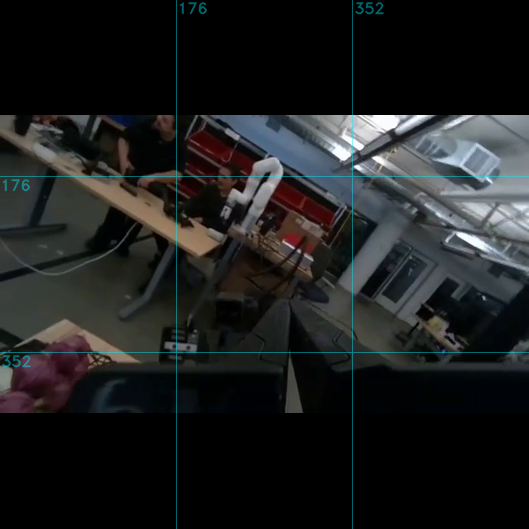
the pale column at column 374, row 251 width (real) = 47 centimetres
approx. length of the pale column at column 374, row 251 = 177 centimetres
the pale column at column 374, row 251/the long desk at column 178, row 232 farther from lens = the pale column
